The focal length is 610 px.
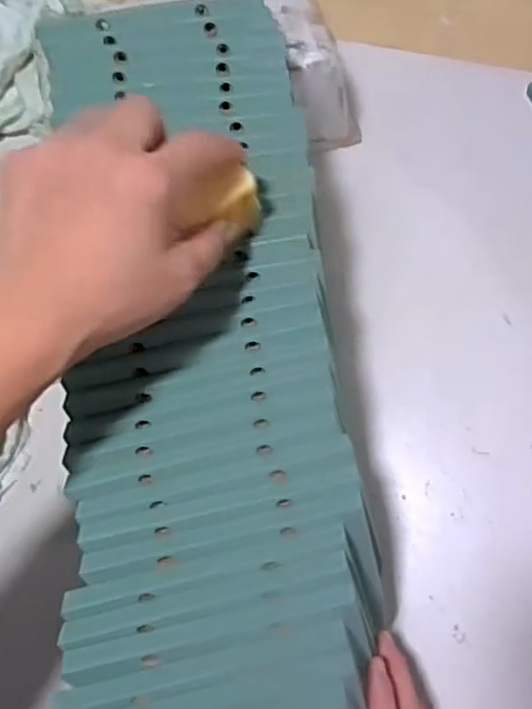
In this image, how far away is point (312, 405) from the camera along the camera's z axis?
1.103 feet

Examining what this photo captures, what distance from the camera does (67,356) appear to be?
285 mm

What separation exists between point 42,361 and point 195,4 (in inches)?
11.22

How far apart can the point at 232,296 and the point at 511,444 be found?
23.9cm

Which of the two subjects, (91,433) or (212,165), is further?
(91,433)

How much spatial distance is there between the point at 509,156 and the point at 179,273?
1.177 ft

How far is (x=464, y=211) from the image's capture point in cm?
51.0

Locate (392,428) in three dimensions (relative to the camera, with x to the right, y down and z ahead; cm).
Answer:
(10.0, 5.9, 46.2)

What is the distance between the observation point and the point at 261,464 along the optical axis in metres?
0.34

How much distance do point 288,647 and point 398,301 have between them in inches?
11.22

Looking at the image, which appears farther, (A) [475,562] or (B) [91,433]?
(A) [475,562]

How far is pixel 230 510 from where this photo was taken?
332 mm

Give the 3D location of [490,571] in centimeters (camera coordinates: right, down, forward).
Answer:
(16.6, 16.2, 41.6)

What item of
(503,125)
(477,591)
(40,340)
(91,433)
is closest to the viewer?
(40,340)

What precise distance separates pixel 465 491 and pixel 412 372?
0.337 ft

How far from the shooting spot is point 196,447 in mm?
348

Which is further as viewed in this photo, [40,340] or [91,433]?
[91,433]

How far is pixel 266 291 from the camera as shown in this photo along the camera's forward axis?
0.37 metres

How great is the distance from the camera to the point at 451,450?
1.471 ft

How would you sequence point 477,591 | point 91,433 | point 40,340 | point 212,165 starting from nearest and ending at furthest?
point 40,340
point 212,165
point 91,433
point 477,591

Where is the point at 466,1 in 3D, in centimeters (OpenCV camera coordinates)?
(19.6, -33.9, 57.8)

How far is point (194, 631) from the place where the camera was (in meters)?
0.32

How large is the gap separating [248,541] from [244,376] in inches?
3.55
